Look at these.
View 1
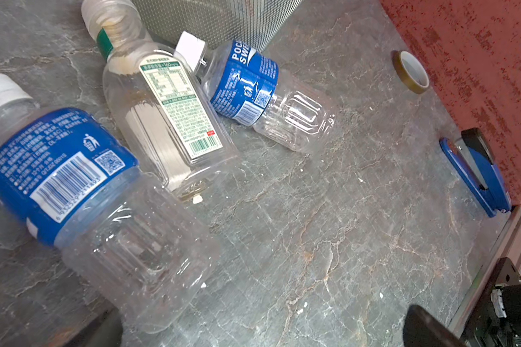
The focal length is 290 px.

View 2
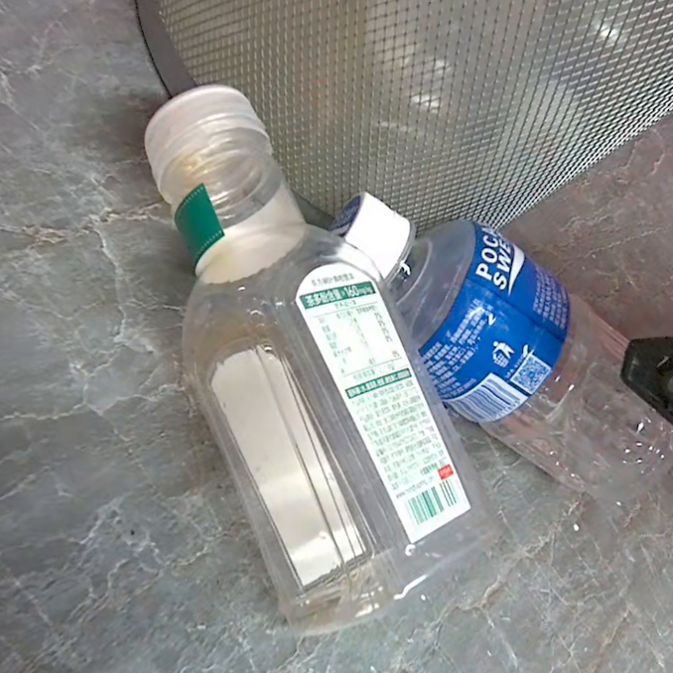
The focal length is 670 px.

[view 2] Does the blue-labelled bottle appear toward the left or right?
Right.
